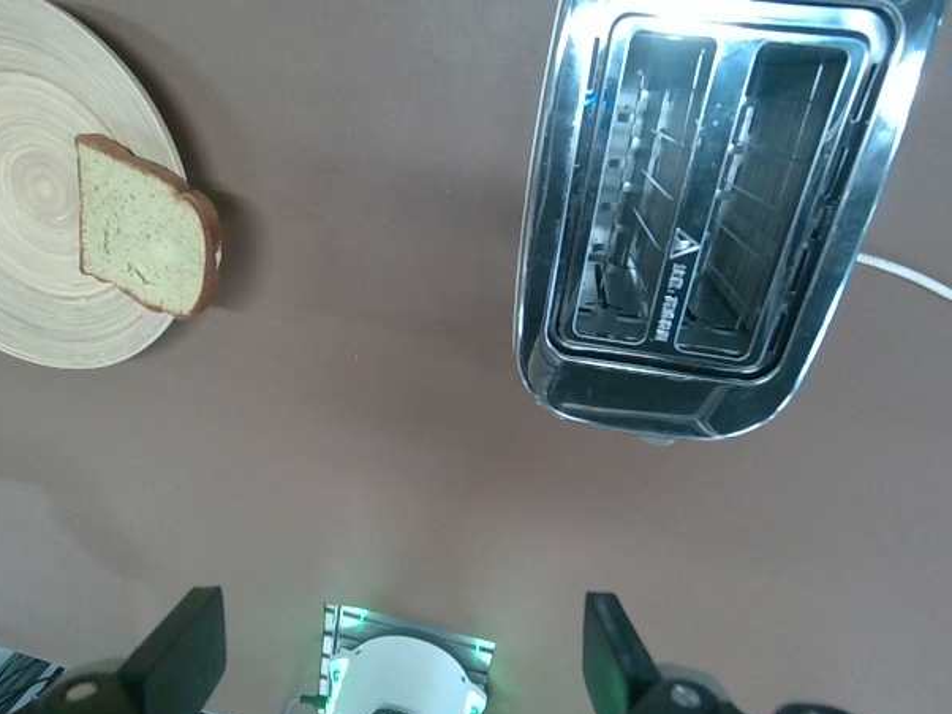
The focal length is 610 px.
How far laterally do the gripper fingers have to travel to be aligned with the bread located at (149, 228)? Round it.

22cm to the left

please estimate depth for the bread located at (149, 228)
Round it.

47cm

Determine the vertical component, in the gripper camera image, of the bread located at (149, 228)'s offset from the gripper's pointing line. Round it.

14cm up

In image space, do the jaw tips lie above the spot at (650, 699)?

yes

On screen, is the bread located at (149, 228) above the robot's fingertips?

yes

